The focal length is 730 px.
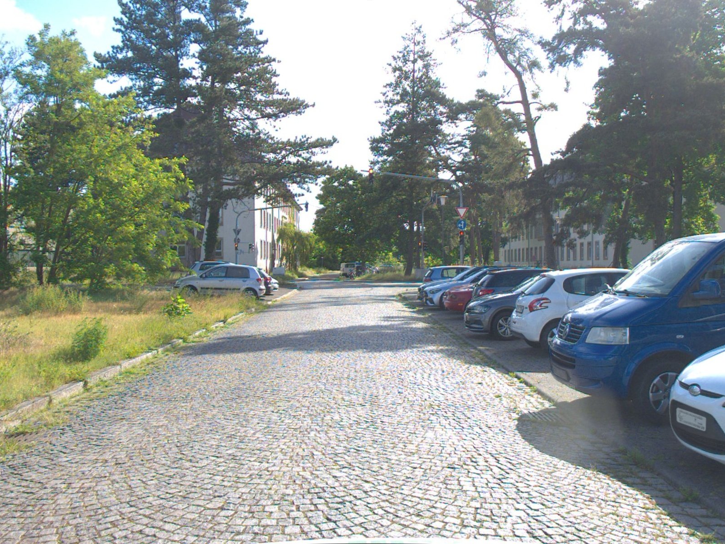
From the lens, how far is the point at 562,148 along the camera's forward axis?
34954 mm

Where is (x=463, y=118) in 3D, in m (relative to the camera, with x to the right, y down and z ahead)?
(9.62, -13.94, 69.46)

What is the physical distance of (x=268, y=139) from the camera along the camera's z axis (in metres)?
51.8

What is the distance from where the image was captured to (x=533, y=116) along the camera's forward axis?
158 feet

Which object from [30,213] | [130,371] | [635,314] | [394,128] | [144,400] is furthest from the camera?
[394,128]

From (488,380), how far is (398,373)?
4.13ft

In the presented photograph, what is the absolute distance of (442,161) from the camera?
70250 millimetres

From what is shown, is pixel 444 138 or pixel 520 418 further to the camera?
pixel 444 138

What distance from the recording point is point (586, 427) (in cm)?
767

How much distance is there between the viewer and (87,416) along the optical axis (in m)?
8.02

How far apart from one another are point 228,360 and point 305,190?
38970 millimetres

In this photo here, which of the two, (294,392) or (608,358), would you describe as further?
(294,392)

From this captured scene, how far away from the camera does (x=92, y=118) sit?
2788cm

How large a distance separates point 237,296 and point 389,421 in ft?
69.3

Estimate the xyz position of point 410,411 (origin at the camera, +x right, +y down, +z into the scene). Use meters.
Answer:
(0.52, 1.43, 7.88)

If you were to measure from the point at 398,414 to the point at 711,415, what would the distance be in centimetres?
314

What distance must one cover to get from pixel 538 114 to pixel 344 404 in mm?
43907

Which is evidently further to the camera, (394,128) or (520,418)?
(394,128)

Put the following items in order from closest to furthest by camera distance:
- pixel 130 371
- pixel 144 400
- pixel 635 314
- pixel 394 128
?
pixel 635 314, pixel 144 400, pixel 130 371, pixel 394 128

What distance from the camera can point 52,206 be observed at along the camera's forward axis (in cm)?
2945

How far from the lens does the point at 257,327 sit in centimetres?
1893

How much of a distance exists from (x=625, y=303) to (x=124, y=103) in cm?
2717

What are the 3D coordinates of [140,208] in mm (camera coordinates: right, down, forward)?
(-8841, -2415, 29125)
